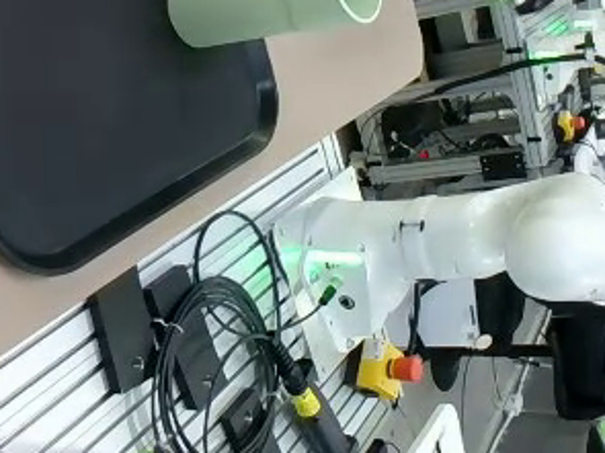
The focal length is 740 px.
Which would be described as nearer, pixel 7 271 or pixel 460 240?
pixel 7 271

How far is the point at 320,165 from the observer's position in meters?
1.076

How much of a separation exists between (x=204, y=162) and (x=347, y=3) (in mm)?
177

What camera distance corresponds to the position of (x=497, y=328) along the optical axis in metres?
2.334

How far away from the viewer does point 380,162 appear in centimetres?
281.9

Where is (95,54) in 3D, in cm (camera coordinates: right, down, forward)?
(-15.1, -12.5, 51.8)

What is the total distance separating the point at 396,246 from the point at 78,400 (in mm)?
459

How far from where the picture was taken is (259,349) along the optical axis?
89.6 cm

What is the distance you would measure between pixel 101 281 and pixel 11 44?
175 millimetres

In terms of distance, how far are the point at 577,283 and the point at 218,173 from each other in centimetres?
42.5

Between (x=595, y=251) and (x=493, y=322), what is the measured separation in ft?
5.307

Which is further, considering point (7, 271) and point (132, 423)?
point (132, 423)

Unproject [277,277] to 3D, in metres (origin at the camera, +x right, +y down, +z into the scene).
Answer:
(-0.032, 0.066, 0.954)

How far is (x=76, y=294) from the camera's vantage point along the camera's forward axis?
491 mm

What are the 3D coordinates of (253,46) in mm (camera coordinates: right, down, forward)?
(-46, -167, 677)

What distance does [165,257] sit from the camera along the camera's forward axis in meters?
0.777

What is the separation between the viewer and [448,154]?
2734 mm

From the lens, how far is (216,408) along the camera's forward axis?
834mm

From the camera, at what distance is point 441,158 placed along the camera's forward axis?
2705mm

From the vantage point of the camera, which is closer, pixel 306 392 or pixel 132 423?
pixel 132 423

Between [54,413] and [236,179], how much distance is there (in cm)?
27.1

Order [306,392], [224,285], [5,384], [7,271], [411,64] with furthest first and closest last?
1. [411,64]
2. [306,392]
3. [224,285]
4. [5,384]
5. [7,271]

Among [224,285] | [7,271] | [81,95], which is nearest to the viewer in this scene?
[7,271]
